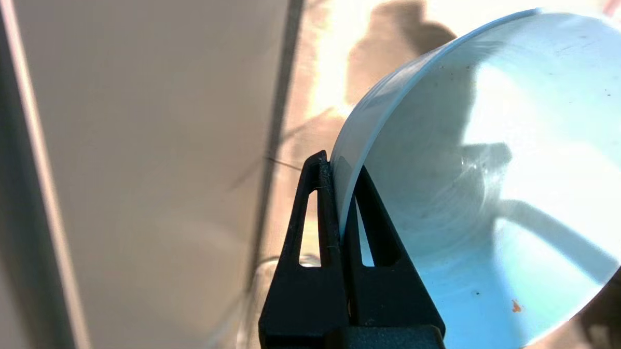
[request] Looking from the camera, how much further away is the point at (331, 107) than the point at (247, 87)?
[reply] Roughly 12.9 cm.
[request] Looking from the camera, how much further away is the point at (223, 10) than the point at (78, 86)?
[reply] Roughly 11.6 cm.
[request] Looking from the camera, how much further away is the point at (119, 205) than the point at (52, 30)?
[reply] Roughly 9.1 cm.
